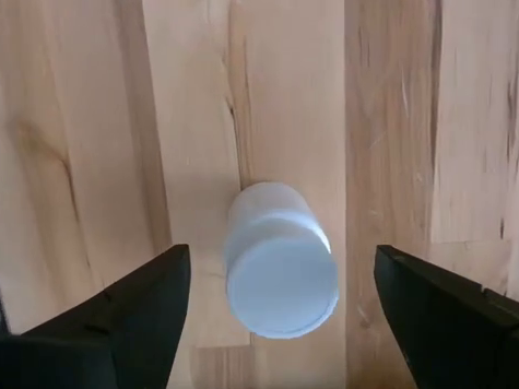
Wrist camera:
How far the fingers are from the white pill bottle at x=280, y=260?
0.1 inches
